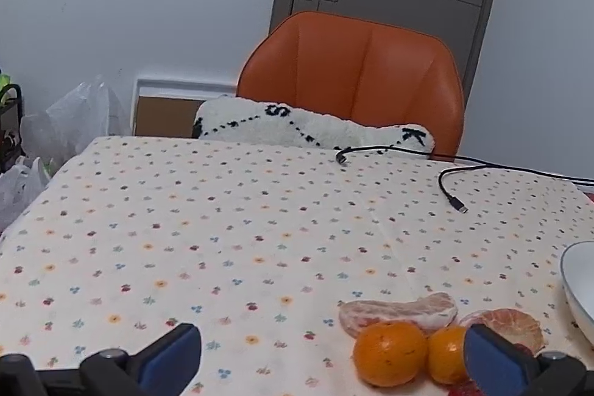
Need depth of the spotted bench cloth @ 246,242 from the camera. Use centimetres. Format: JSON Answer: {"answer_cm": 36.7}
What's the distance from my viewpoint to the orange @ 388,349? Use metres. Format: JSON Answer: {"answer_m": 0.243}
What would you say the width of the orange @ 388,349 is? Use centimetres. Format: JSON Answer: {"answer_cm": 4.2}
